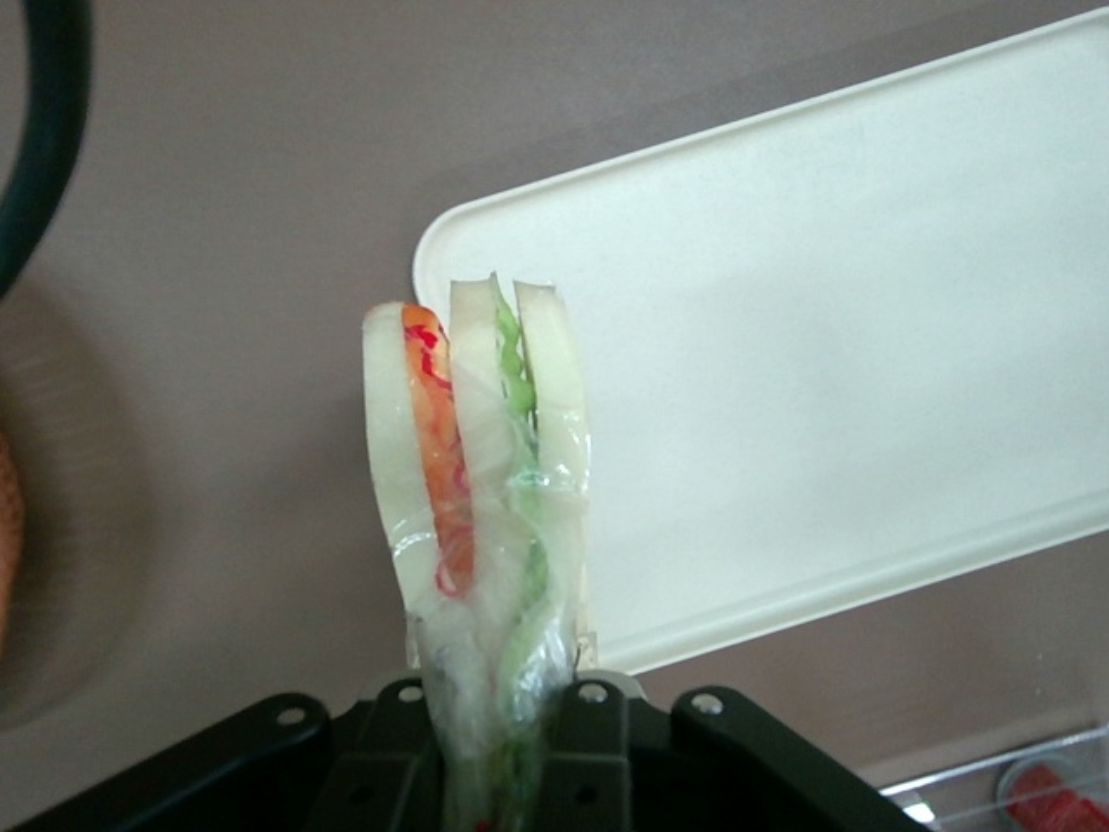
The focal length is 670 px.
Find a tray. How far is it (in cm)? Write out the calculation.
Pixel: (832, 312)
Edge pixels: (752, 118), (897, 592)
Apparent span = sqrt((897 - 752)^2 + (592 - 118)^2) = 496 px
Actual span: about 26.9 cm
Depth = focal length * actual span / apparent span = 670 * 26.9 / 496 = 36.3 cm
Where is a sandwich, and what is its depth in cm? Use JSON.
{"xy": [477, 522], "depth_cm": 13.7}
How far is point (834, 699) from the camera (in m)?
0.40
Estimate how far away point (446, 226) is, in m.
0.32
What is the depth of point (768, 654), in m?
0.39
